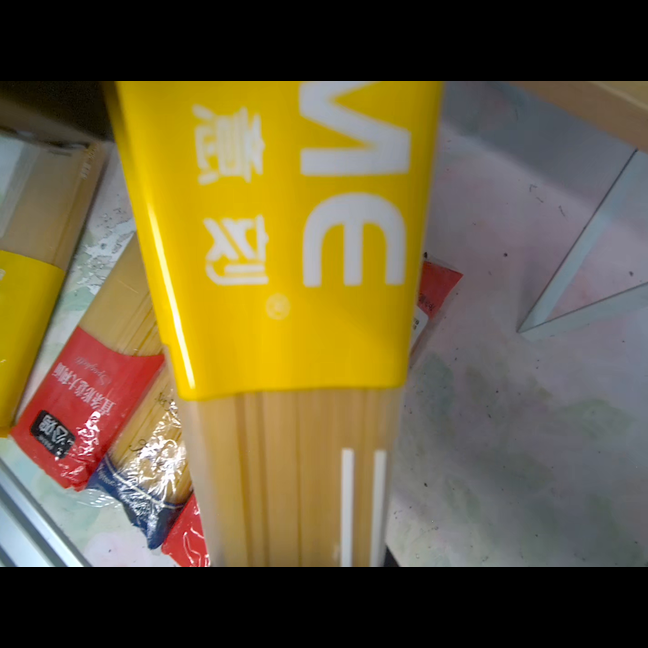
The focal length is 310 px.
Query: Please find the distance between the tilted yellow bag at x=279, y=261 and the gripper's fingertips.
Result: 79 mm.
